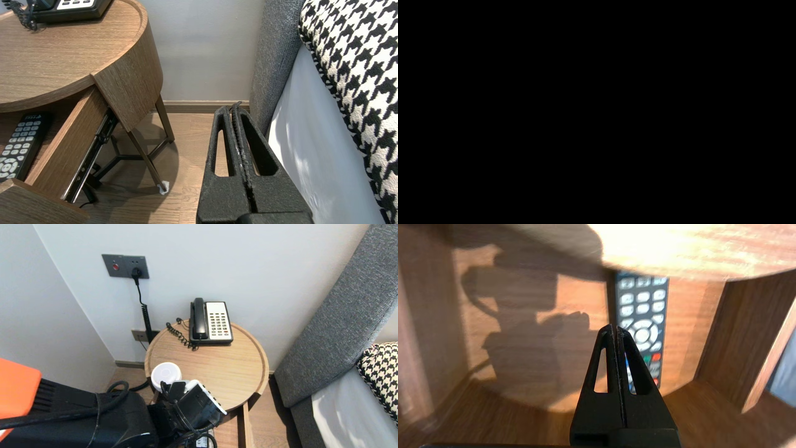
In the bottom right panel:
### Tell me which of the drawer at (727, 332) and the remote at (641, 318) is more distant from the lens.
drawer

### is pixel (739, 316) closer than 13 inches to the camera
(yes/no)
yes

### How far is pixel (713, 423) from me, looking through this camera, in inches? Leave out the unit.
7.6

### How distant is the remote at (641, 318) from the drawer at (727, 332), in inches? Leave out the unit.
4.0

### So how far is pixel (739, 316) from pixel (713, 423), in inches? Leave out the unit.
4.3

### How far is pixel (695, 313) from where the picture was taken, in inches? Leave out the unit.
8.6

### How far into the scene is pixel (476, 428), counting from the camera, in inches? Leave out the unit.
6.3

